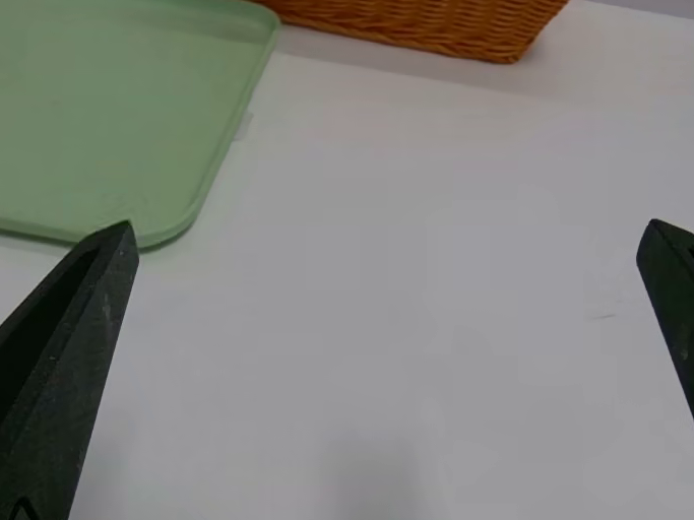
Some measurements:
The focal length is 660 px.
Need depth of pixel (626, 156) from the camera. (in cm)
about 42.2 cm

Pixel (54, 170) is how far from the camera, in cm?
about 33.4 cm

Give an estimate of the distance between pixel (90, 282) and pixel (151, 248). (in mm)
about 216 mm

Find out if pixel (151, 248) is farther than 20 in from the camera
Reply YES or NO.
NO

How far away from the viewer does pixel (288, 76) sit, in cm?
about 43.9 cm

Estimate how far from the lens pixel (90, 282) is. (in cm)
about 9.8 cm

